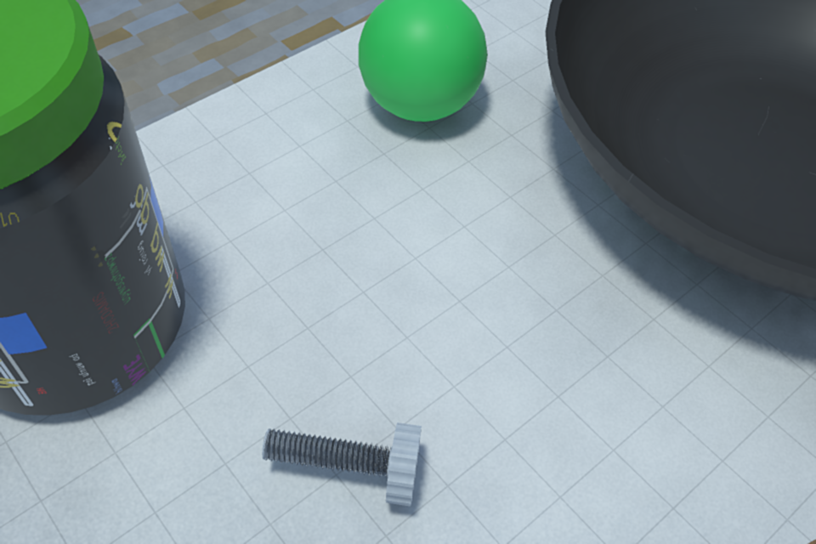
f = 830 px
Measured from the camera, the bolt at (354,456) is 7.8 inches away.
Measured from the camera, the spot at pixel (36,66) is 6.0 inches away.
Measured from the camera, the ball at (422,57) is 10.0 inches away.
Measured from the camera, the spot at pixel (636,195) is 8.5 inches away.
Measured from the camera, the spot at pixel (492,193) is 10.5 inches away.
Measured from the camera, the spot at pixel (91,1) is 65.3 inches away.
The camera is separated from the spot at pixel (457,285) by 9.6 inches.
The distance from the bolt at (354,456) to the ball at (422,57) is 4.9 inches.
